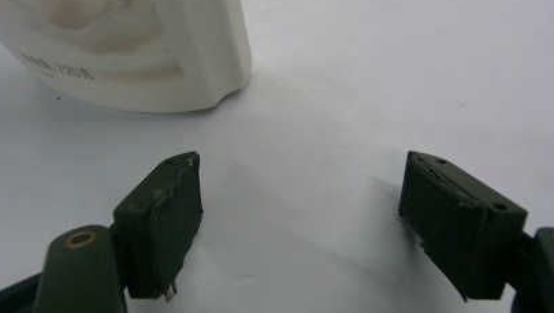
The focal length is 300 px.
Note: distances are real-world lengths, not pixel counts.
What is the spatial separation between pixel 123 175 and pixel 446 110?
0.134m

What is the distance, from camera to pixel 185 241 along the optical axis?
78 mm

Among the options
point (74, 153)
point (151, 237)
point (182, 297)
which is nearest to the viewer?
point (151, 237)

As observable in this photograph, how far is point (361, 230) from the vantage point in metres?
0.103

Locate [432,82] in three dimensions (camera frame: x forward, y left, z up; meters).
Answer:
(0.133, -0.070, 0.033)

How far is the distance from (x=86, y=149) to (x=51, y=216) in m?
0.028

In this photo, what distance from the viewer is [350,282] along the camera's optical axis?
9.6 cm

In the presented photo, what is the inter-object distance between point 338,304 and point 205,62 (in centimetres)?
9.0

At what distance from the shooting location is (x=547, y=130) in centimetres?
12.2

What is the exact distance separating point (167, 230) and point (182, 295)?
3.8cm

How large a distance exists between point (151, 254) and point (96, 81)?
0.075 metres

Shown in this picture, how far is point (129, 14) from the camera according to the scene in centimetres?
8.1

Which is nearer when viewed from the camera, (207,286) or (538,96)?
(207,286)

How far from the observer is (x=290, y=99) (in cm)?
12.9

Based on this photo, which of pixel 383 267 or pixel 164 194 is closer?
pixel 164 194

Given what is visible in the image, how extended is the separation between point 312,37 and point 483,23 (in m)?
0.089

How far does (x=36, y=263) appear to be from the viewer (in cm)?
9.8

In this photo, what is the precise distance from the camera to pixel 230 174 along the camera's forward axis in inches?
4.44

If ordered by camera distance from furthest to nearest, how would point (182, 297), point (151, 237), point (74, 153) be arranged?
point (74, 153)
point (182, 297)
point (151, 237)

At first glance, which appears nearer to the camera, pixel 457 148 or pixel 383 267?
pixel 383 267

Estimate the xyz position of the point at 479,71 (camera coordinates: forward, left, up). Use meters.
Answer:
(0.136, -0.093, 0.039)

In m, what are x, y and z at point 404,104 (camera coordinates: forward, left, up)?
(0.127, -0.055, 0.022)

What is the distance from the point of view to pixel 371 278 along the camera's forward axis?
96 millimetres
